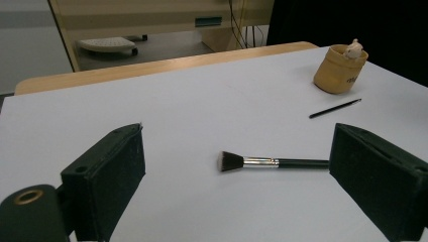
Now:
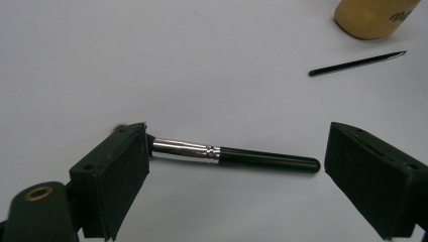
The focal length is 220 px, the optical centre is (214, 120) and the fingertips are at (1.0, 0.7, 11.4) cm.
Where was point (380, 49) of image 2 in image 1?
[346, 99]
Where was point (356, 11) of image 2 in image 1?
[326, 78]
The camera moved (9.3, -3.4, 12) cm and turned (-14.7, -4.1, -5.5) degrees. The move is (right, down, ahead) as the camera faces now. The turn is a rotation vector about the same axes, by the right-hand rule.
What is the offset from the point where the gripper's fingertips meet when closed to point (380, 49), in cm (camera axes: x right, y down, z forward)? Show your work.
In image 1: (346, 99)
Lens distortion: small
With the camera's turn undone = (346, 99) rotated by (14.7, 4.1, 5.5) degrees = (381, 52)
Shift in y = 52 - 49 = 3 px, too small to triangulate
Estimated depth ≈ 27.0 cm
Right of the camera ≈ 20.6 cm
Down from the camera ≈ -8.8 cm
From the fingertips = (right, down, depth) - fingertips = (20.6, -8.8, 27.0) - (1.0, 0.7, 11.4) = (19.6, -9.5, 15.6) cm
Between the fingers? no
